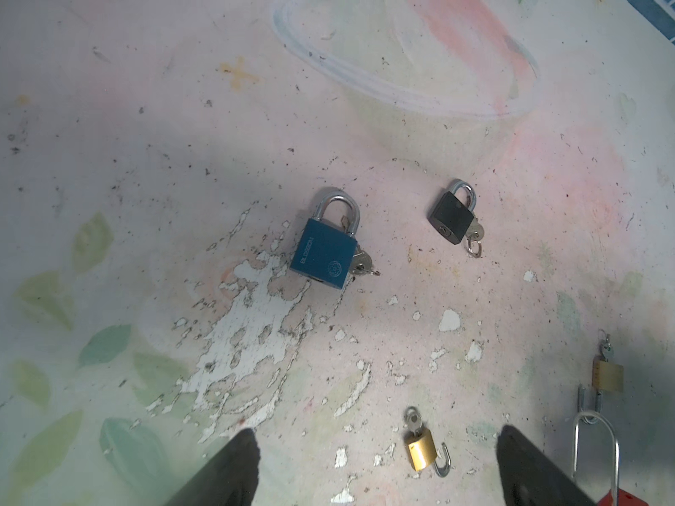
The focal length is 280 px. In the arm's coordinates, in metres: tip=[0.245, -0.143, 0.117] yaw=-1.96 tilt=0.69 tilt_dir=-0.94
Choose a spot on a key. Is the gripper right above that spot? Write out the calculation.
Key: at (412, 418)
Where the gripper would land: (307, 373)
Offset right in the image: about 0.079 m
Offset up in the image: about -0.037 m
Image right, in the arm's axes = (cos(yaw), sin(yaw)) = (cos(-1.96), sin(-1.96)) = (-0.379, -0.925)
Image up, in the arm's axes = (-sin(yaw), cos(yaw)) = (0.925, -0.379)
Move = offset right * image right + offset up * image up = 0.079 * (-0.379, -0.925) + (-0.037) * (0.925, -0.379) = (-0.064, -0.059) m
New position = tip + move = (0.245, -0.143) + (-0.064, -0.059) = (0.181, -0.202) m
Distance to move = sqrt((-0.064)^2 + (-0.059)^2) = 0.087 m
Lined up (within 0.02 m)? 0.087 >= 0.02, so no
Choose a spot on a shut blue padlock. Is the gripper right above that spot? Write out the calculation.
Shut blue padlock: at (325, 254)
Where the gripper would land: (307, 373)
Offset right in the image: about 0.007 m
Offset up in the image: about 0.074 m
Image right, in the arm's axes = (cos(yaw), sin(yaw)) = (cos(-1.96), sin(-1.96)) = (-0.379, -0.925)
Image up, in the arm's axes = (-sin(yaw), cos(yaw)) = (0.925, -0.379)
Move = offset right * image right + offset up * image up = 0.007 * (-0.379, -0.925) + 0.074 * (0.925, -0.379) = (0.066, -0.035) m
New position = tip + move = (0.245, -0.143) + (0.066, -0.035) = (0.311, -0.178) m
Distance to move = sqrt(0.066^2 + (-0.035)^2) = 0.075 m
Lined up (within 0.02 m)? 0.075 >= 0.02, so no
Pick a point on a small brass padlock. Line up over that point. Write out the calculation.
Small brass padlock: at (420, 453)
Where the gripper would land: (307, 373)
Offset right in the image: about 0.081 m
Offset up in the image: about -0.058 m
Image right, in the arm's axes = (cos(yaw), sin(yaw)) = (cos(-1.96), sin(-1.96)) = (-0.379, -0.925)
Image up, in the arm's axes = (-sin(yaw), cos(yaw)) = (0.925, -0.379)
Move = offset right * image right + offset up * image up = 0.081 * (-0.379, -0.925) + (-0.058) * (0.925, -0.379) = (-0.084, -0.053) m
New position = tip + move = (0.245, -0.143) + (-0.084, -0.053) = (0.161, -0.196) m
Distance to move = sqrt((-0.084)^2 + (-0.053)^2) = 0.099 m
Already lined up (within 0.02 m)? 0.099 >= 0.02, so no
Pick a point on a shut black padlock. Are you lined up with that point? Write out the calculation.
Shut black padlock: at (453, 219)
Where the gripper would land: (307, 373)
Offset right in the image: about 0.114 m
Offset up in the image: about 0.109 m
Image right, in the arm's axes = (cos(yaw), sin(yaw)) = (cos(-1.96), sin(-1.96)) = (-0.379, -0.925)
Image up, in the arm's axes = (-sin(yaw), cos(yaw)) = (0.925, -0.379)
Move = offset right * image right + offset up * image up = 0.114 * (-0.379, -0.925) + 0.109 * (0.925, -0.379) = (0.058, -0.147) m
New position = tip + move = (0.245, -0.143) + (0.058, -0.147) = (0.303, -0.290) m
Distance to move = sqrt(0.058^2 + (-0.147)^2) = 0.158 m
Lined up (within 0.02 m)? 0.158 >= 0.02, so no
